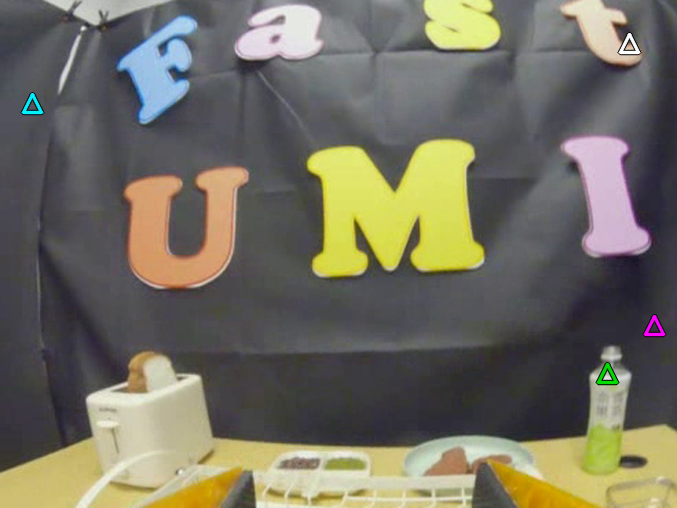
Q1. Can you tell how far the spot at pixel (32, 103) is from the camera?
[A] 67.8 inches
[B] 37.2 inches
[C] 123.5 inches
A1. B

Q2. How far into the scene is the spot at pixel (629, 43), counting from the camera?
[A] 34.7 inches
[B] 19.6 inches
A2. A

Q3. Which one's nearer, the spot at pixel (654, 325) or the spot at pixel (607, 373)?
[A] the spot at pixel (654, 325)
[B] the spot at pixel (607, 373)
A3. B

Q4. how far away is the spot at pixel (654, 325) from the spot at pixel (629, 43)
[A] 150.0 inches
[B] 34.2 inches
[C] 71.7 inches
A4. B

